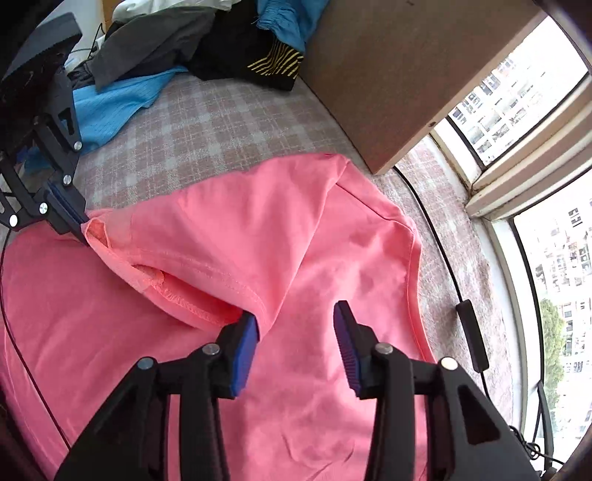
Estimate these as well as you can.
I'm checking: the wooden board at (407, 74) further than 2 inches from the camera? yes
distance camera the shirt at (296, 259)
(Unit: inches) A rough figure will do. I'd estimate 6 inches.
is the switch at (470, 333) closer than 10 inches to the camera yes
